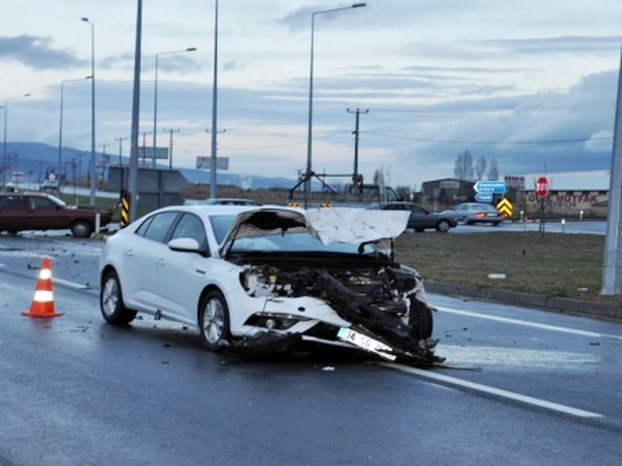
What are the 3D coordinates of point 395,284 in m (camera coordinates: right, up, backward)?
(0.81, -0.49, -12.45)

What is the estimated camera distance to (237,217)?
42.5ft

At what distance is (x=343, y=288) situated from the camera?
12.0 meters

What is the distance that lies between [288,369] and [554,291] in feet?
32.9

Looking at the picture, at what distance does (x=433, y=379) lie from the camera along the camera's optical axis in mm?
11129

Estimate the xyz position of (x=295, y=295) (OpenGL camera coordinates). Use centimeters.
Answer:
(-14, -59, -1212)

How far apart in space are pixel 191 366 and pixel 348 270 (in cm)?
185

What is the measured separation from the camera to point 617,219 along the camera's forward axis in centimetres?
2030

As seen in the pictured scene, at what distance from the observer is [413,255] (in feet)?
106

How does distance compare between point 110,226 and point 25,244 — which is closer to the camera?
point 25,244

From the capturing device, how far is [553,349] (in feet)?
45.9

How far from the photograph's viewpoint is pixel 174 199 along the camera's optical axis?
5108 centimetres

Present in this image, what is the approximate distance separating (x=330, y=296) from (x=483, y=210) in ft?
189

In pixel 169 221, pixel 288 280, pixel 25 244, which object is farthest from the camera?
pixel 25 244

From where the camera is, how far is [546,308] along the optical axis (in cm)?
1963

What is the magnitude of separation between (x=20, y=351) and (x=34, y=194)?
30079 mm

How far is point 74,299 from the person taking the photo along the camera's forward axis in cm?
1830

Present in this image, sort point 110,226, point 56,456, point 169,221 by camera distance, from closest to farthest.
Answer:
point 56,456, point 169,221, point 110,226

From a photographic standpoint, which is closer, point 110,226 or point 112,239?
point 112,239

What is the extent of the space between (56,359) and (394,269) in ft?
11.0

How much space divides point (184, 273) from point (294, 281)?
1.65m

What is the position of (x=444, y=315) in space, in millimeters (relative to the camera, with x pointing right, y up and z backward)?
(1817, -1117, -17656)

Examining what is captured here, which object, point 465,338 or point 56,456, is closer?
point 56,456
